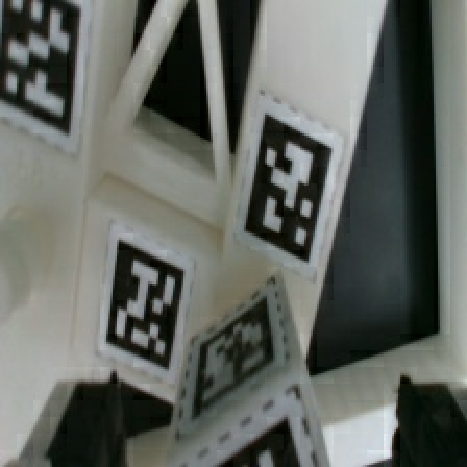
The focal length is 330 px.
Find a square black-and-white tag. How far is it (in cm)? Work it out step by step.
Location: (149, 284)
Edge pixels: (104, 298), (187, 308)
Apparent size = sqrt((187 - 104)**2 + (308 - 298)**2) = 84 px
True size ~ 2.4 cm
Depth = focal length * true size / apparent size = 330 * 2.4 / 84 = 9.4 cm
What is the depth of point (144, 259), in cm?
9.6
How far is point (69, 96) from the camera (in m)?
0.088
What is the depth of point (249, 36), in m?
0.179
